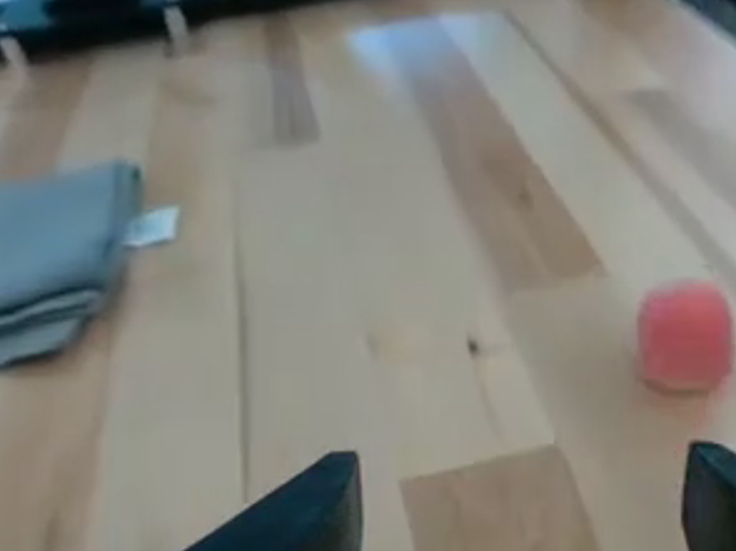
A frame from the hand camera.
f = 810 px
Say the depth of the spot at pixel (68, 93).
51.7 cm.
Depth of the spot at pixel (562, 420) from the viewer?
23.4 cm.
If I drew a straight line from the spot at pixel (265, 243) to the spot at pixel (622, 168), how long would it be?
15.7 cm.
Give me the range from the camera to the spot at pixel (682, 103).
39.1 cm.
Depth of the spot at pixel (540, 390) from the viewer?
24.6 cm.
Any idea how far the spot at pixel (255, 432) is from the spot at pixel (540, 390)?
8.9 cm.
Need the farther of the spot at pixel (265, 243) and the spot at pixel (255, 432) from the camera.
The spot at pixel (265, 243).
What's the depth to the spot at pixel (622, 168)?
34.9 cm.
